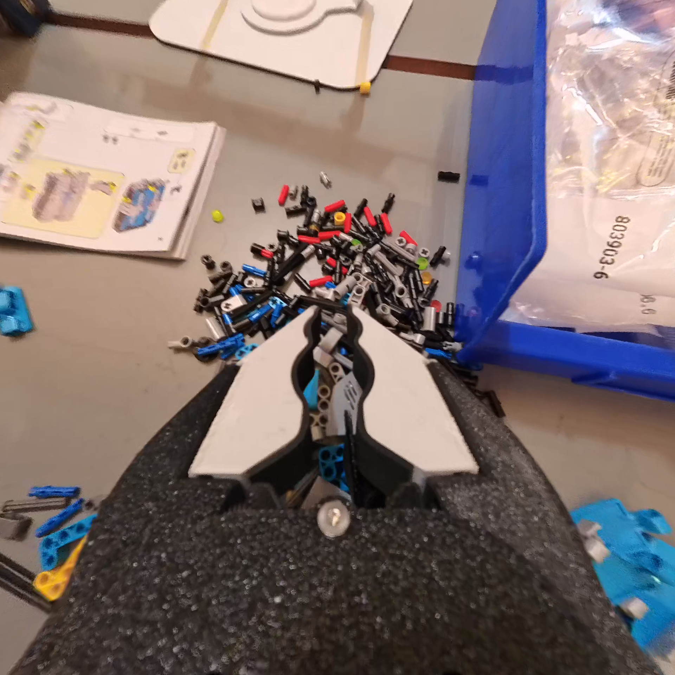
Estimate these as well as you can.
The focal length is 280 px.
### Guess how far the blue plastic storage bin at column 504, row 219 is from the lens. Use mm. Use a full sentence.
Seen from the camera, the blue plastic storage bin at column 504, row 219 lies at a depth of 118 millimeters.

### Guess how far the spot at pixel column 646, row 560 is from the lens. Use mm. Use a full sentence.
Seen from the camera, the spot at pixel column 646, row 560 lies at a depth of 120 millimeters.

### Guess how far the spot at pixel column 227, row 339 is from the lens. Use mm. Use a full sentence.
Seen from the camera, the spot at pixel column 227, row 339 lies at a depth of 179 millimeters.

